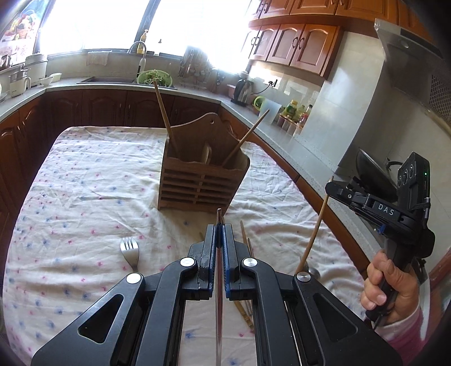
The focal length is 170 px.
Find the distance between the fork located at <129, 245> and the slatted wooden utensil holder located at <194, 182>.
A. 489 millimetres
B. 275 millimetres
C. 155 millimetres
Answer:
C
I want the one farther from the camera, the fork or the wooden chopstick located at <245, 137>.
A. the wooden chopstick
B. the fork
Answer:
A
What would you say the width of the slatted wooden utensil holder is?
A. 72 millimetres
B. 147 millimetres
Answer:
B
